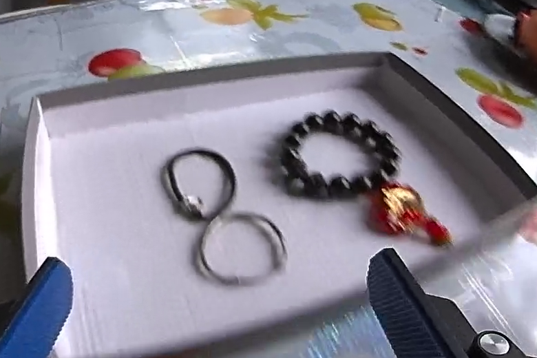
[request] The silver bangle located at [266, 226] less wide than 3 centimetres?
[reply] No
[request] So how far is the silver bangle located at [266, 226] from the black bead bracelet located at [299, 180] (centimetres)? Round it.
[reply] 4 centimetres
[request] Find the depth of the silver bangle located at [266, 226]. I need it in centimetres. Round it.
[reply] 24 centimetres
